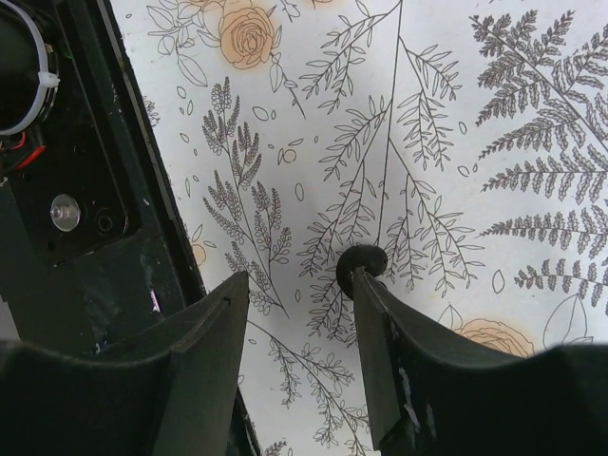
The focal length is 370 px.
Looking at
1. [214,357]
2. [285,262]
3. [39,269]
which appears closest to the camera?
[214,357]

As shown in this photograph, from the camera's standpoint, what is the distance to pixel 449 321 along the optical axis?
0.508ft

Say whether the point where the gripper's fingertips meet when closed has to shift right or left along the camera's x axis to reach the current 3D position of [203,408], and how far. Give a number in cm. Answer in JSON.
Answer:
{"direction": "left", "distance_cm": 2.1}

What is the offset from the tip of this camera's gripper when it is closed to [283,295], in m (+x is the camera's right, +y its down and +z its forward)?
(-0.008, 0.011, 0.025)

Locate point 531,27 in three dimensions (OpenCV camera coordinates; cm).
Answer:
(8.4, -7.6, 13.6)

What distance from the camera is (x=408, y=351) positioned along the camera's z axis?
0.243 feet

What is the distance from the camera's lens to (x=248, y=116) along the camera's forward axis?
0.557 feet

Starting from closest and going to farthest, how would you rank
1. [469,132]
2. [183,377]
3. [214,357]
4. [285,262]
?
1. [183,377]
2. [214,357]
3. [469,132]
4. [285,262]

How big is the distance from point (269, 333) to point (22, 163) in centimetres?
16.7

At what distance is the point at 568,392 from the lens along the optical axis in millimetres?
34

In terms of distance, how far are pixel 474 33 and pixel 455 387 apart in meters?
0.14

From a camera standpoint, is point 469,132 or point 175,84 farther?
point 175,84

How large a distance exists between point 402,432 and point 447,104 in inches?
4.76

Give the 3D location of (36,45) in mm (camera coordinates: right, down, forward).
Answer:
(-129, -90, 178)

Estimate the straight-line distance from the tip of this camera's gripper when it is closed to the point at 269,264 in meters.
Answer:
0.03

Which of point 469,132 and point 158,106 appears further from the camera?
point 158,106

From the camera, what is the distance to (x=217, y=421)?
3.79 inches

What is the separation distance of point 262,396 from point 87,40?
20.2 centimetres

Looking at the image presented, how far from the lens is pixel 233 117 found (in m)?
0.17

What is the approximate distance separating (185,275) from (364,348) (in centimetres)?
10.7

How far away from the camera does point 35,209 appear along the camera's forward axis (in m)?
0.21

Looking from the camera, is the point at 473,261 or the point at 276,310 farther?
the point at 276,310

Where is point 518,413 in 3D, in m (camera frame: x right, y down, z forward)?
(0.024, 0.020, 0.041)

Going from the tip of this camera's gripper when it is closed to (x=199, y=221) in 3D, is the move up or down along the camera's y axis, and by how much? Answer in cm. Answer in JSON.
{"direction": "up", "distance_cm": 2.4}

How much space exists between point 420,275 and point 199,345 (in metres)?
0.10

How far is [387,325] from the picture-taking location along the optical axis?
0.301 feet

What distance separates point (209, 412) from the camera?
0.09 metres
